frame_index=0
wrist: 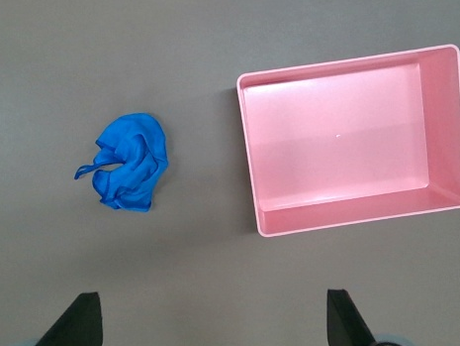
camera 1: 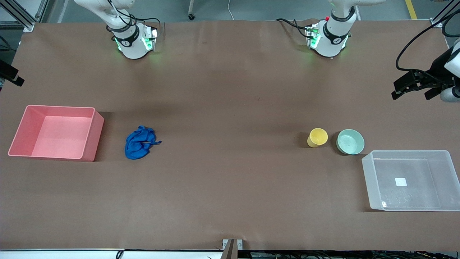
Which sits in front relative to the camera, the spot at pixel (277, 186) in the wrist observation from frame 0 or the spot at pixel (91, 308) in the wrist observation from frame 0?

the spot at pixel (91, 308) in the wrist observation from frame 0

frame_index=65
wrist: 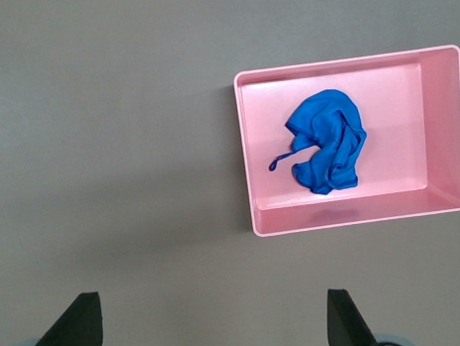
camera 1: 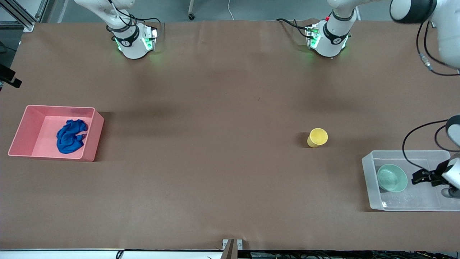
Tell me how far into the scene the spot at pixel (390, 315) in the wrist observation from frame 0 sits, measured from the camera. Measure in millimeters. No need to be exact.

707 millimeters

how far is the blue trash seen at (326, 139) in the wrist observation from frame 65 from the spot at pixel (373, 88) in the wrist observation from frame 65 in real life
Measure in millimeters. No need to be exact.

122 millimeters

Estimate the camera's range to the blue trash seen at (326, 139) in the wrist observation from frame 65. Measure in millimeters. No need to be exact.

613 millimeters

